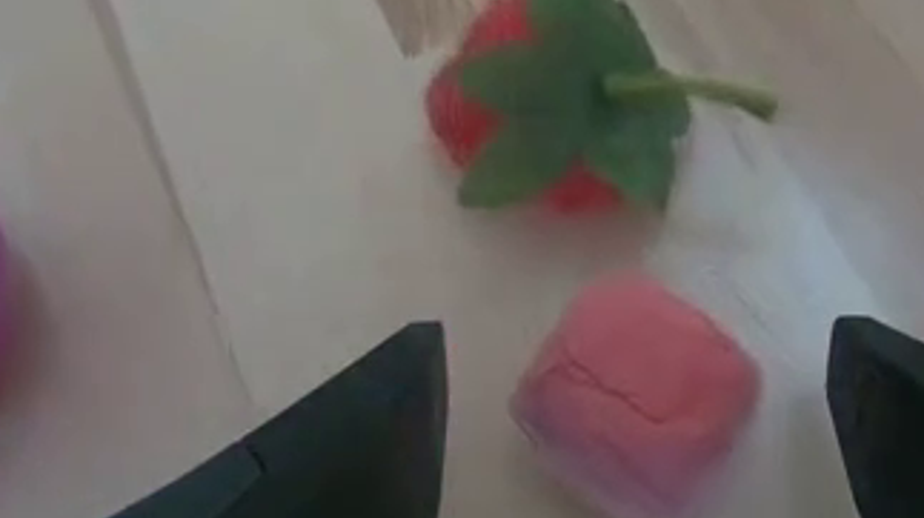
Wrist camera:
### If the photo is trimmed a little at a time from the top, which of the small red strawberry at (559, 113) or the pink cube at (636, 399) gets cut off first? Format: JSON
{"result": "the small red strawberry"}

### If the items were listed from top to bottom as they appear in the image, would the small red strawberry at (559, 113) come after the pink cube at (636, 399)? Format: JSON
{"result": "no"}

